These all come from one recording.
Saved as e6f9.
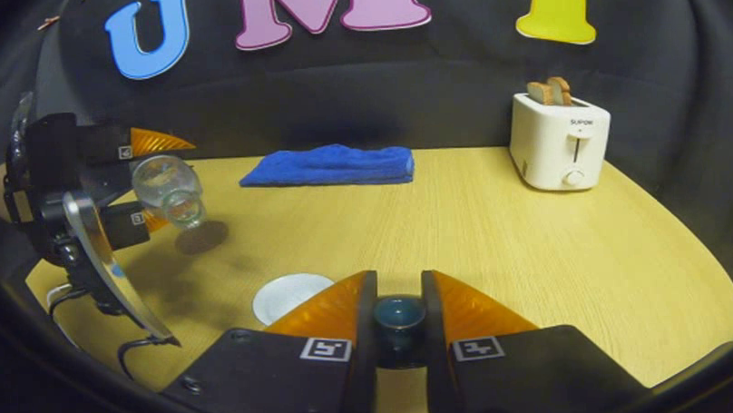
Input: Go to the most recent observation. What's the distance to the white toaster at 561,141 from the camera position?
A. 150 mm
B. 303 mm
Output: B. 303 mm
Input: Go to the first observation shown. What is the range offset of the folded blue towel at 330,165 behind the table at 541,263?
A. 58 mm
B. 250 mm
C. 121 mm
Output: B. 250 mm
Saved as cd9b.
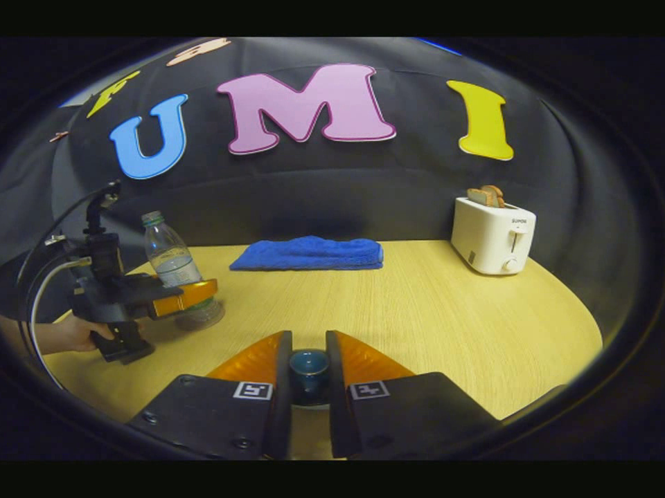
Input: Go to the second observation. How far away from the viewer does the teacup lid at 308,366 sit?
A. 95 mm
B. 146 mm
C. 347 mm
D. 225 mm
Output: A. 95 mm
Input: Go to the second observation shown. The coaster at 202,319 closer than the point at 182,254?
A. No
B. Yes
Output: A. No
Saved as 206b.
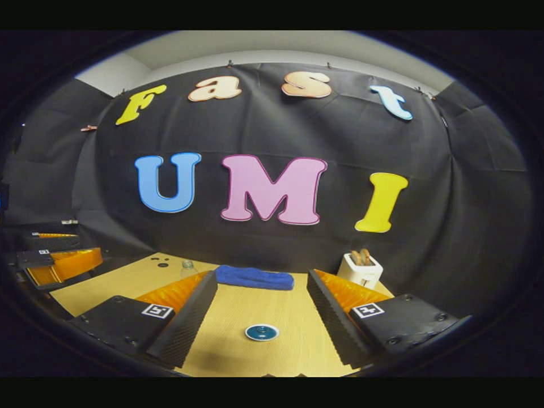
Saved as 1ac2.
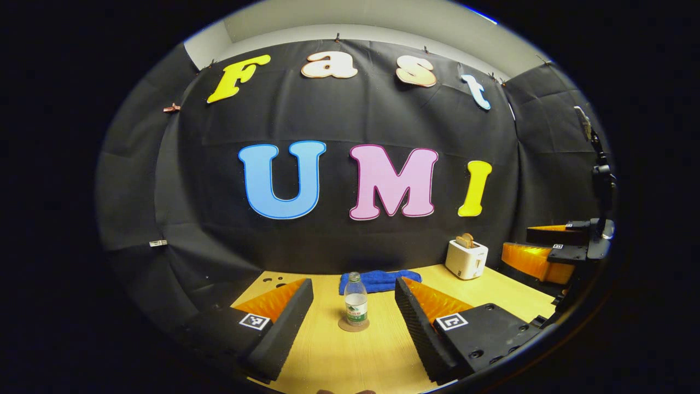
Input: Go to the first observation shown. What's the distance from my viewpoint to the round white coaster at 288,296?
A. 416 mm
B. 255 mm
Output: B. 255 mm
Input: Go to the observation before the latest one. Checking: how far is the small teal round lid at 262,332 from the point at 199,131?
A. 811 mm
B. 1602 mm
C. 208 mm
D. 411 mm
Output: A. 811 mm
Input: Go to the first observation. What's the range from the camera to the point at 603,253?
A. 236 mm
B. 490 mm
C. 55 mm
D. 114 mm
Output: A. 236 mm
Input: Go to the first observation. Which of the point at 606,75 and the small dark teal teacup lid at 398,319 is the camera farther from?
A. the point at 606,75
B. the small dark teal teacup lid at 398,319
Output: A. the point at 606,75
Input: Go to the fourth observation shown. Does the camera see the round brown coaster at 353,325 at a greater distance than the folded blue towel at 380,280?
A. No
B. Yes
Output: A. No
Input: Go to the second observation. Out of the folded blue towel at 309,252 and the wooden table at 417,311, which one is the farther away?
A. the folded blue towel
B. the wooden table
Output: A. the folded blue towel
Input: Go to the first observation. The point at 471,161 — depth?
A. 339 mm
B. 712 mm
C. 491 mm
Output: C. 491 mm
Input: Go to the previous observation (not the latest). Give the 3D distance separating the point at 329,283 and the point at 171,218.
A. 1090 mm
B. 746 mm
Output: B. 746 mm
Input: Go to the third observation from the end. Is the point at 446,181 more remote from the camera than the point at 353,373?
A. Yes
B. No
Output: A. Yes
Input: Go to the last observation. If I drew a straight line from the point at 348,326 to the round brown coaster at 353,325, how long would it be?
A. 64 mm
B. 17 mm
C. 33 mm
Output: B. 17 mm
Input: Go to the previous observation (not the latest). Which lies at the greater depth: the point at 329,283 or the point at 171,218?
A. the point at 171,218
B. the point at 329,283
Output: A. the point at 171,218
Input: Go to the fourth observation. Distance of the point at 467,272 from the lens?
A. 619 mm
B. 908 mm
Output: A. 619 mm
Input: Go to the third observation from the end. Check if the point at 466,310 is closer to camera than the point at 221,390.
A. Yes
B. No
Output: B. No
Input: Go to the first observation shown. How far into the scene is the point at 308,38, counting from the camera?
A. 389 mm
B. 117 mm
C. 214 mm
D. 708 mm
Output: A. 389 mm
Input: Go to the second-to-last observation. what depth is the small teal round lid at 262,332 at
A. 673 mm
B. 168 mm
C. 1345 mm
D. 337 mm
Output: D. 337 mm
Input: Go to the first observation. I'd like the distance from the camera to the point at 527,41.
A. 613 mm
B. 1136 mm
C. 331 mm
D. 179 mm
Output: C. 331 mm
